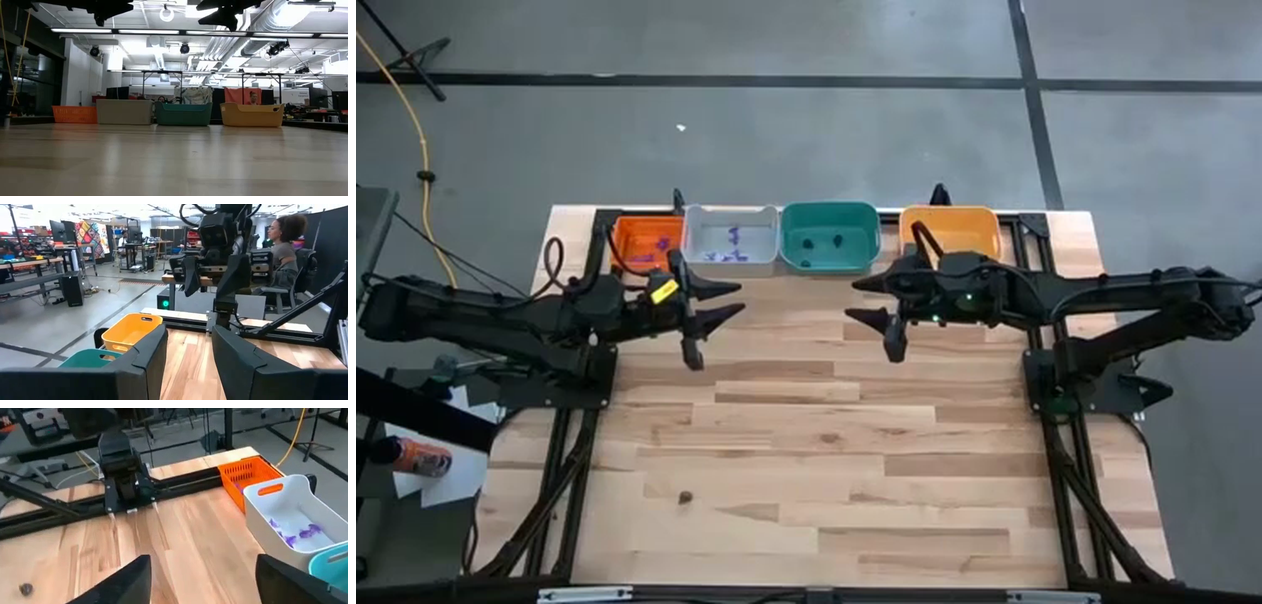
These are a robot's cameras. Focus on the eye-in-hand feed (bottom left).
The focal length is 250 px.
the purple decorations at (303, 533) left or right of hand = right
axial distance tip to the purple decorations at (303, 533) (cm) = 35.5
